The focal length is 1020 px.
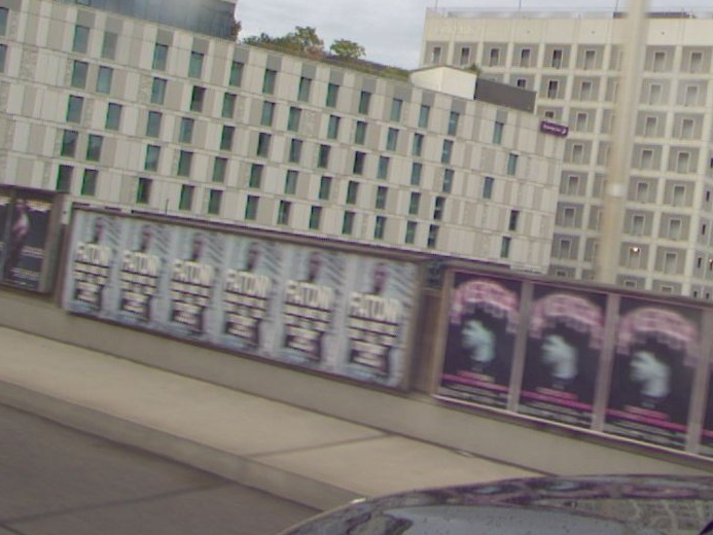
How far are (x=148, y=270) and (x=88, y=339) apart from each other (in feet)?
3.07

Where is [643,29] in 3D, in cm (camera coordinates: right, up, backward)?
(194, 154, -661)

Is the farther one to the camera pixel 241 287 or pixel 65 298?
pixel 65 298

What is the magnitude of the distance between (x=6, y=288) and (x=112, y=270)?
1564 millimetres

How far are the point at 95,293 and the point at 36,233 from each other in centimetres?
99

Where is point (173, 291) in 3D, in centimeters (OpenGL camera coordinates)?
(-145, -19, -851)

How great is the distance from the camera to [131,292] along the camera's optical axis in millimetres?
8813

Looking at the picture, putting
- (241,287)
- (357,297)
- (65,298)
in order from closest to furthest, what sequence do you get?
(357,297) → (241,287) → (65,298)

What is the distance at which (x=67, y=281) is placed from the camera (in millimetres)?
9348

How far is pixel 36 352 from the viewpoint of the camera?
8.83 m

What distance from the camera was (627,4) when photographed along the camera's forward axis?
662 cm

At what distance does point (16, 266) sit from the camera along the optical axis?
978cm

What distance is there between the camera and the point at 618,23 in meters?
6.64

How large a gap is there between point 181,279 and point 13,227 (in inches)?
89.6

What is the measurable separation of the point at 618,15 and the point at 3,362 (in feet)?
17.1

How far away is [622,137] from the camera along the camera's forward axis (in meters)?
6.62

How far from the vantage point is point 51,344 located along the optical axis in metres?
9.37

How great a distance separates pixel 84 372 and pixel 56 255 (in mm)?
1802

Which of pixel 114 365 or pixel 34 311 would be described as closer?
pixel 114 365

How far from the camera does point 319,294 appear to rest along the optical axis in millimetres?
7591

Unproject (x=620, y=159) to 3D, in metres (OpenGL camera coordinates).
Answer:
(1.78, 0.69, -6.62)

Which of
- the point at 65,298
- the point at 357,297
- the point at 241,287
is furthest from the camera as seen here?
the point at 65,298
